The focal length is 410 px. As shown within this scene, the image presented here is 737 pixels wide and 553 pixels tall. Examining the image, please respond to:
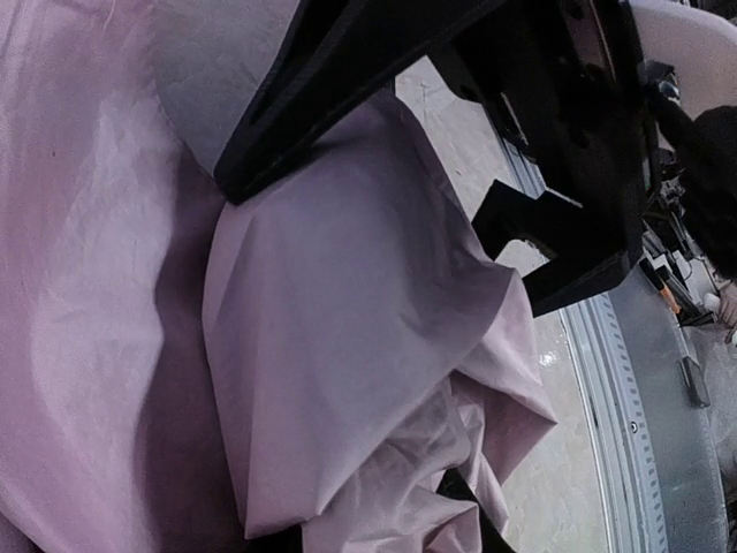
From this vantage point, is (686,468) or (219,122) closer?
(219,122)

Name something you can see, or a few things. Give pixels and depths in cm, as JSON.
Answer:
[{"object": "pink canopy", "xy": [334, 347], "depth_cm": 8.3}, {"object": "metal rail", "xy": [618, 398], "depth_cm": 27.8}]

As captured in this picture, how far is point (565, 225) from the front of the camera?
0.472 feet

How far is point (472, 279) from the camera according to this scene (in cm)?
9.8

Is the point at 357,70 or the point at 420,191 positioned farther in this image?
the point at 420,191

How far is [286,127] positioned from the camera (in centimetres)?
8.8

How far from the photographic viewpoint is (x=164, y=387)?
10.0cm

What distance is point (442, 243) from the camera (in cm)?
10.2

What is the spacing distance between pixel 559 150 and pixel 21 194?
0.575ft

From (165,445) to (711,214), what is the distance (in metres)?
0.143

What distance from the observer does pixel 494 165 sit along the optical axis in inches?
12.95

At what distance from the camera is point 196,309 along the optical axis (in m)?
0.117

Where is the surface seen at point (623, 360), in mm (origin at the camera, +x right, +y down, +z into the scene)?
(233, 76, 318)

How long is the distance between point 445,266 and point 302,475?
0.058 metres

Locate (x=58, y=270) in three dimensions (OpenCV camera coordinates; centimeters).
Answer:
(-8.9, -0.2, 9.3)

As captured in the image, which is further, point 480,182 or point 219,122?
point 480,182

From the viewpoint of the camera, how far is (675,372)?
0.451m

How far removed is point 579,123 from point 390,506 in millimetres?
108
